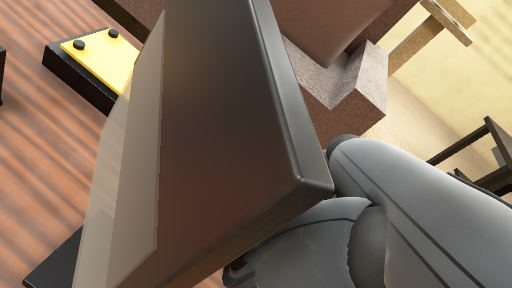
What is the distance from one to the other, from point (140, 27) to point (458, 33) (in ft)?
6.92

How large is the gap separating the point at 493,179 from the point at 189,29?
9.386 ft

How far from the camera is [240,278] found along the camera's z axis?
0.10m

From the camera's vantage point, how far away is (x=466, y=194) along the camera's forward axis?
74 millimetres

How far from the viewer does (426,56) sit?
15.349 ft

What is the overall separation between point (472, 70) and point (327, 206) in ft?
18.09

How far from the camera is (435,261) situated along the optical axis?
0.202 feet

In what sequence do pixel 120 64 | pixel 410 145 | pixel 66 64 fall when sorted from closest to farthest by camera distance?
1. pixel 66 64
2. pixel 120 64
3. pixel 410 145

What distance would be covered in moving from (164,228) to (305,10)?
5.291 feet

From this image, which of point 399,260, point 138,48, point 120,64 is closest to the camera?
point 399,260

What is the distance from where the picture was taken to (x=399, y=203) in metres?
0.08

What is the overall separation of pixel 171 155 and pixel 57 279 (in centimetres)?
30.1

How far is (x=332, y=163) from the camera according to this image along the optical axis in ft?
0.40

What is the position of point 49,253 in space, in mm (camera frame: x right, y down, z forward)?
(-230, 122, 361)

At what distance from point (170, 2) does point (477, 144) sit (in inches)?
235.63

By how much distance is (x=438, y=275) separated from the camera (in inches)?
2.35

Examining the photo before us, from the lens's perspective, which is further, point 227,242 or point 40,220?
point 40,220

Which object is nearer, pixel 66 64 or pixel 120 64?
pixel 66 64

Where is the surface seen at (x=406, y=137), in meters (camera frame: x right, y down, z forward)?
(1.690, -0.073, 3.632)

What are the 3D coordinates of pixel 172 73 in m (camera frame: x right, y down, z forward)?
(-0.043, -0.036, 0.167)

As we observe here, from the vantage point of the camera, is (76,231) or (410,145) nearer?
(76,231)

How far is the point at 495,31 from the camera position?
167.52 inches

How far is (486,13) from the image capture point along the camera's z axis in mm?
4192
